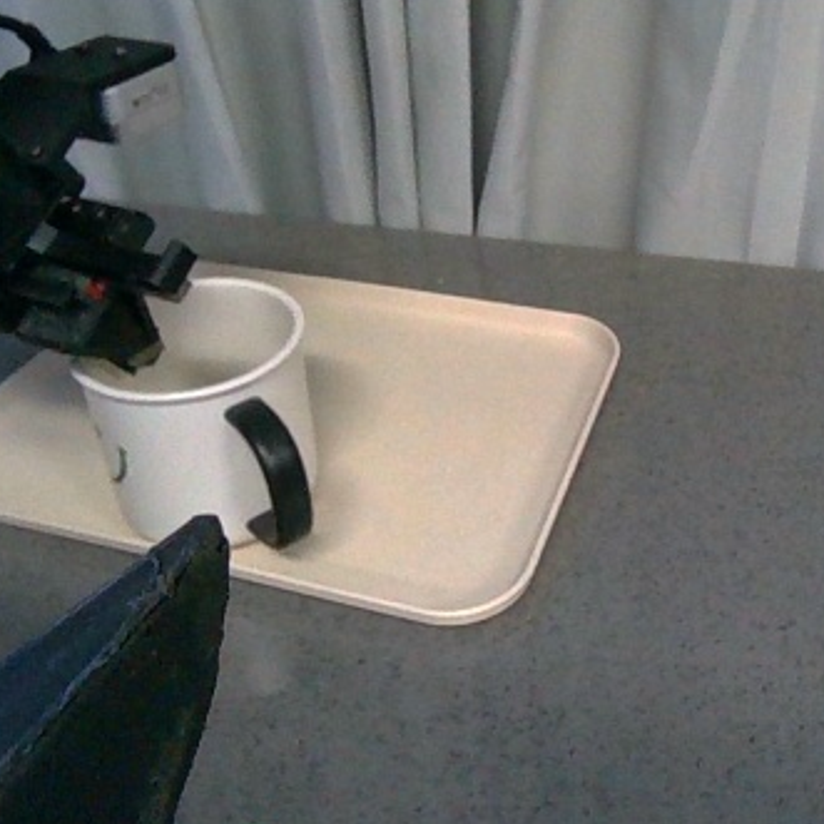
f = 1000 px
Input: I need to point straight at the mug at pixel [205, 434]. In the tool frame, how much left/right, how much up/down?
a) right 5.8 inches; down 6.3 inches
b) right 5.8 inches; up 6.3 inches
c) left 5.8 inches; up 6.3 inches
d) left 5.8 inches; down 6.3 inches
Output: d
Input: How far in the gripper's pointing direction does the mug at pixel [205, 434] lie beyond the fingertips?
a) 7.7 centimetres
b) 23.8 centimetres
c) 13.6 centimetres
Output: b
